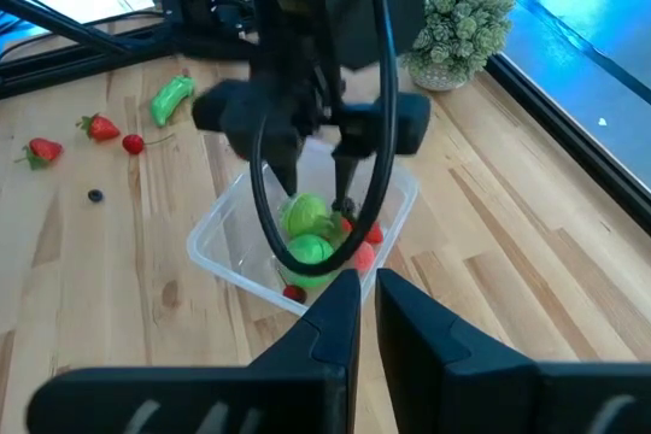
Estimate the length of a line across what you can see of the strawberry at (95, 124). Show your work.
Physical size ≈ 4.8 cm
Opposite edges: (85, 115), (110, 138)
Size in the image = √((110 - 85)² + (138 - 115)²) = 34 px
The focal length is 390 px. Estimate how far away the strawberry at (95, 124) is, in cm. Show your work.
Distance from the camera = focal length · physical size / size in the image = 390 · 4.8 / 34 = 55.1 cm
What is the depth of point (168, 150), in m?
0.525
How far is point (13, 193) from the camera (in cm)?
50.2
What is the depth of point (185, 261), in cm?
42.2
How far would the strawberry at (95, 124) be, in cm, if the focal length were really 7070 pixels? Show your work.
Distance from the camera = focal length · physical size / size in the image = 7070 · 4.8 / 34 = 998.1 cm
